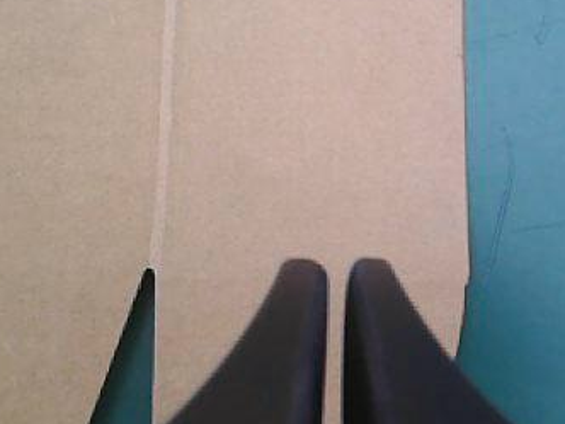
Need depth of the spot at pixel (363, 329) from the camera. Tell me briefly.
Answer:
The spot at pixel (363, 329) lies at roughly 99 mm from the camera.
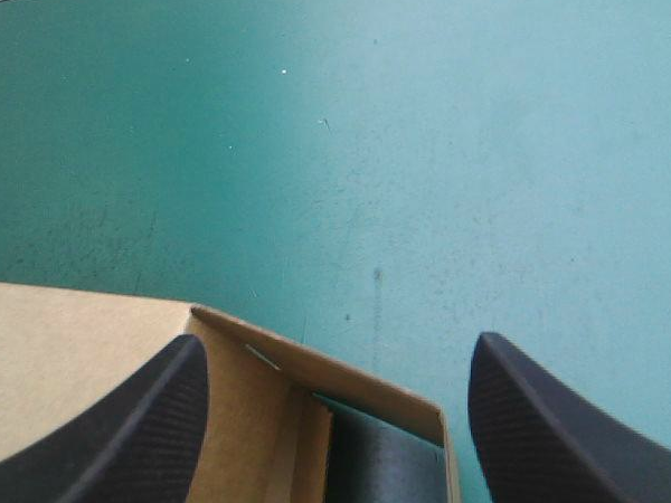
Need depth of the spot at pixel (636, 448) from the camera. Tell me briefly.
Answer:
The spot at pixel (636, 448) lies at roughly 80 mm from the camera.
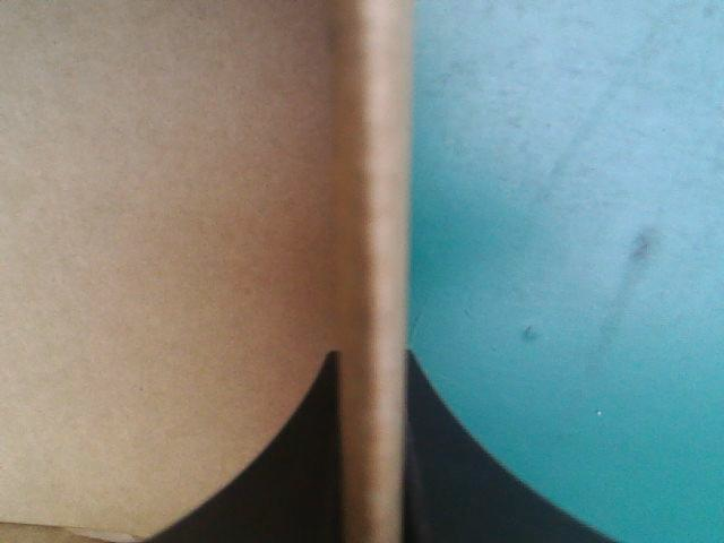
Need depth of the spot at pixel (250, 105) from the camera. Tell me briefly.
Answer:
The spot at pixel (250, 105) lies at roughly 136 mm from the camera.
